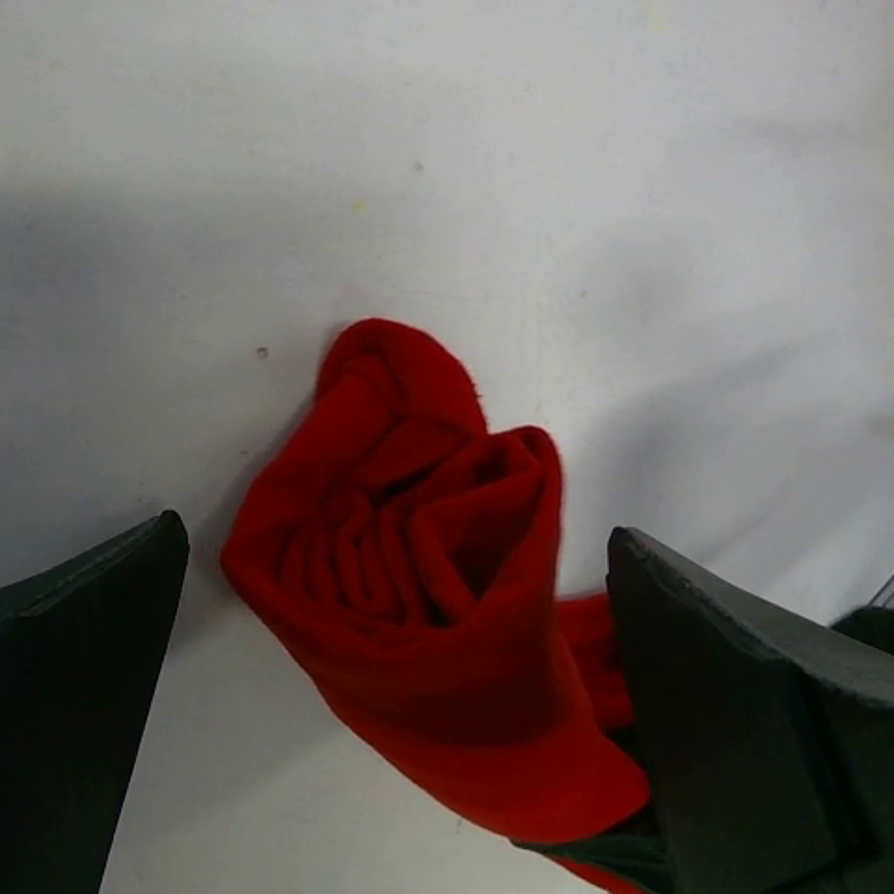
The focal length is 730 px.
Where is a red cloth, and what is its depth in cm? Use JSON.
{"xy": [392, 544], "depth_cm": 15.3}
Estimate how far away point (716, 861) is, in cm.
9.4
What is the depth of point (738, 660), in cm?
8.7
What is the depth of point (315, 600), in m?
0.150
